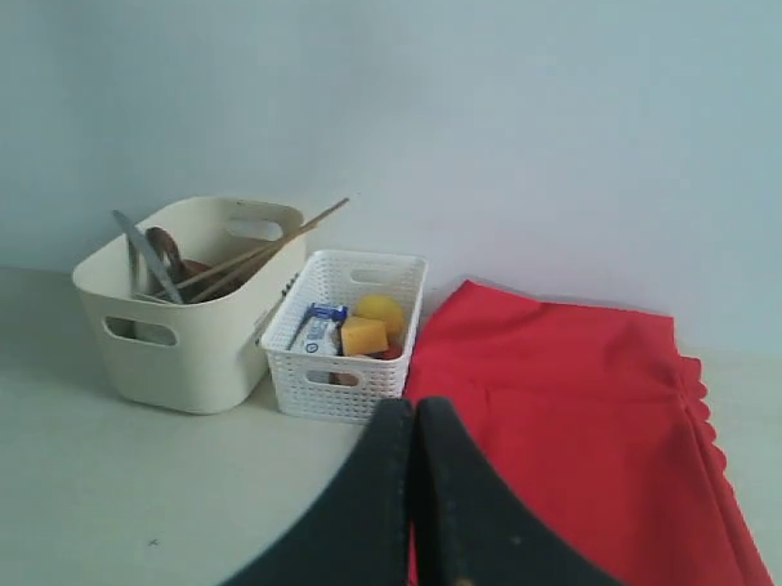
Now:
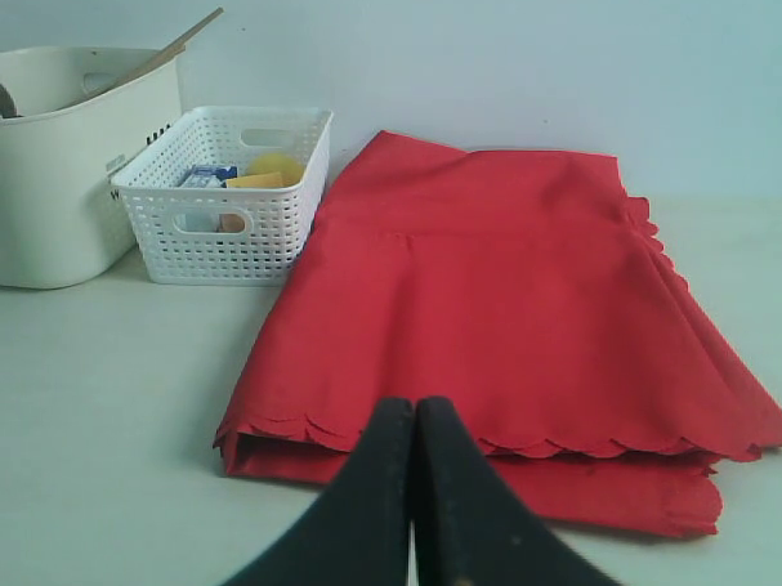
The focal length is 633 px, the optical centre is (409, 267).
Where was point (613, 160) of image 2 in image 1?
[670, 321]
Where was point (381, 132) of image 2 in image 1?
[467, 281]
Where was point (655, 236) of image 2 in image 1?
[703, 399]
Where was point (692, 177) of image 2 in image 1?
[742, 336]
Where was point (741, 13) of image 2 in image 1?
out of view
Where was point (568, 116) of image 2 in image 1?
[631, 279]
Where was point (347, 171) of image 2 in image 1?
[437, 317]
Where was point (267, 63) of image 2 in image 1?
[377, 221]
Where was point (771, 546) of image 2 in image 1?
out of view
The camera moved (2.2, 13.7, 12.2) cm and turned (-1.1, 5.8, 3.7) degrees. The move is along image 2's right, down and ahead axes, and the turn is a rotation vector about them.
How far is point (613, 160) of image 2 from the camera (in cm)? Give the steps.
In image 1: (670, 321)
Lens distortion: small
Corrected for the turn = (670, 321) rotated by (1.1, -5.8, -3.7) degrees = (600, 293)
Shift in y = 293 - 160 = 133 px
Pixels from centre = 293 - 267 = 26 px
Depth = (focal length * move down - pixels from centre * move ahead) / shift = (633 * 13.7 - 26 * 12.2) / 133 = (8672.1 - 317.2) / 133 = 8354.9 / 133 = 62.8 cm
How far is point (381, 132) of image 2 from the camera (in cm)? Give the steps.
In image 1: (467, 281)
Lens distortion: small
Corrected for the turn = (467, 281) rotated by (1.1, -5.8, -3.7) degrees = (403, 267)
Shift in y = 267 - 132 = 135 px
Pixels from centre = 267 - 267 = 0 px
Depth = (focal length * move down - pixels from centre * move ahead) / shift = (633 * 13.7 - 0 * 12.2) / 135 = (8672.1 - 0) / 135 = 8672.1 / 135 = 64.2 cm
